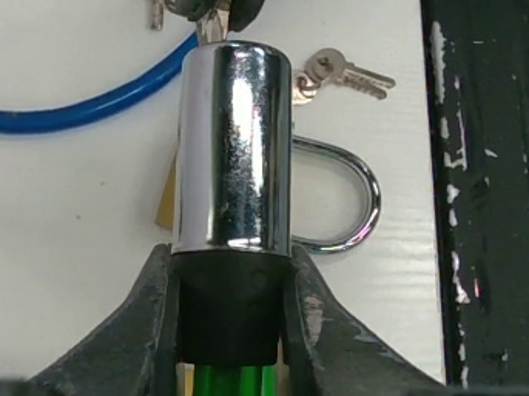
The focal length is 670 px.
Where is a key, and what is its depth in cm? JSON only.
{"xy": [332, 71], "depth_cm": 34.4}
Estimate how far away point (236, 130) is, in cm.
11.8
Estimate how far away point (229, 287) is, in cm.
11.2
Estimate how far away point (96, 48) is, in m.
0.359
